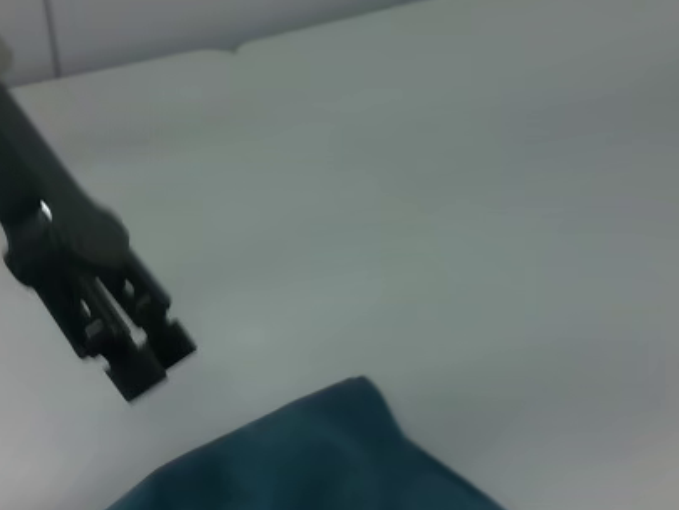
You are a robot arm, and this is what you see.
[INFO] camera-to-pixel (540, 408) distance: 55 centimeters.
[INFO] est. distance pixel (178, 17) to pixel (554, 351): 51 centimeters.
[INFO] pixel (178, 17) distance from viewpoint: 93 centimeters.
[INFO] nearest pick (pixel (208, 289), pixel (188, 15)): Pixel (208, 289).
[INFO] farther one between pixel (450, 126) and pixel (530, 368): Pixel (450, 126).
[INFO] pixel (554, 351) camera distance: 59 centimeters.
